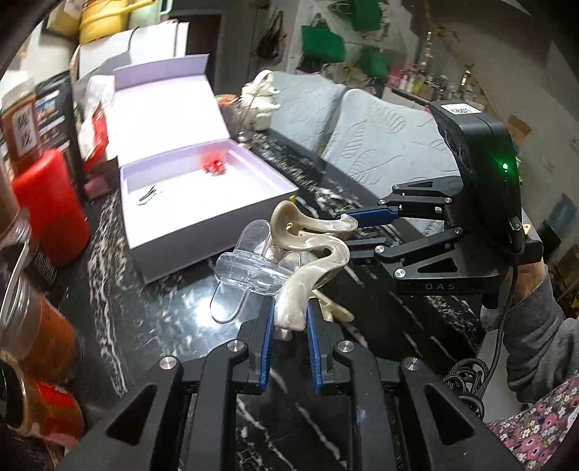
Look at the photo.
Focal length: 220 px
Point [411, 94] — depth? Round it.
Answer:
47in
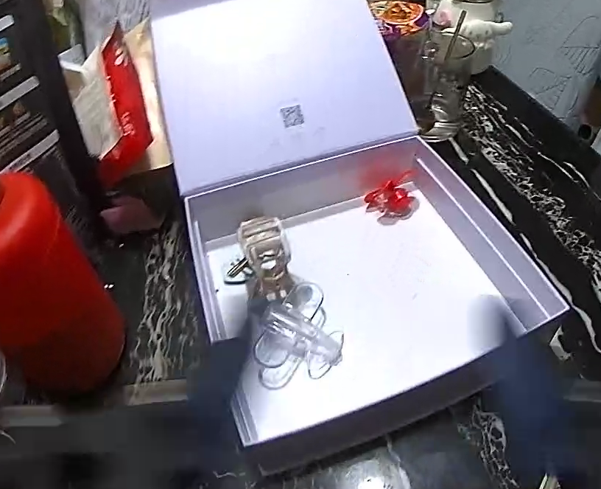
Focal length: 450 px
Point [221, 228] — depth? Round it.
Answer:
16in
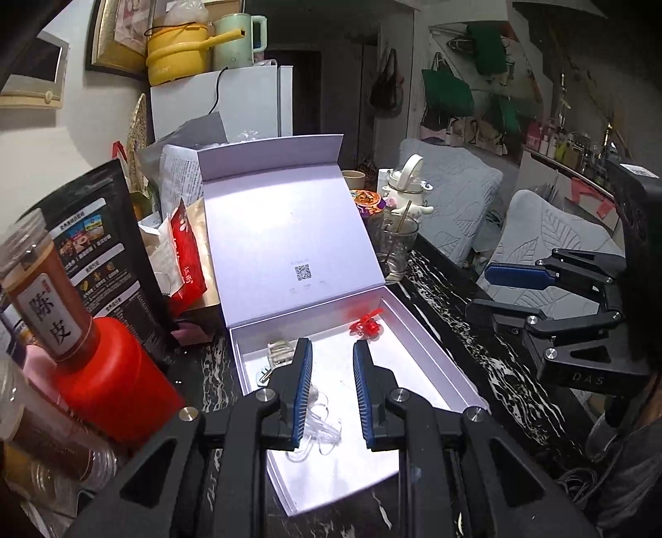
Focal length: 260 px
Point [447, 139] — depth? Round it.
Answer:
61in
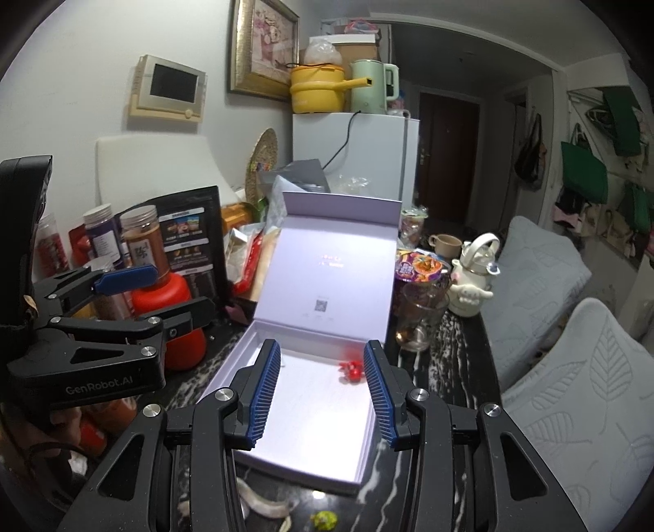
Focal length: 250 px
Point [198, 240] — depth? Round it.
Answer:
16in
